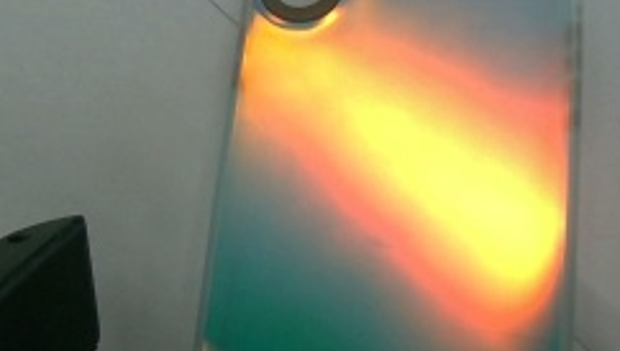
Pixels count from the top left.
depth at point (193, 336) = 0.122 m.
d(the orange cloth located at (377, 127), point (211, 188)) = Not visible.
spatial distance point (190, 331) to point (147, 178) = 0.037 m.
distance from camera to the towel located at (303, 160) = Not in view.
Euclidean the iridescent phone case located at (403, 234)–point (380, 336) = 0.023 m.
